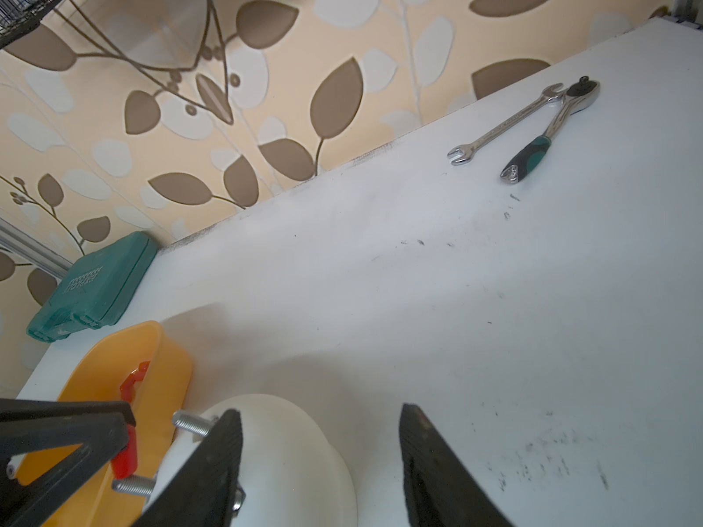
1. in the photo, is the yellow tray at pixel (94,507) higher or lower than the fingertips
lower
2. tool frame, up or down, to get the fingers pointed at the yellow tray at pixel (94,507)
down
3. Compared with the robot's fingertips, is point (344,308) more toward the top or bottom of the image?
top
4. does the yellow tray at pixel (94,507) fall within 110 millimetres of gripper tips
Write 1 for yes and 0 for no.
0
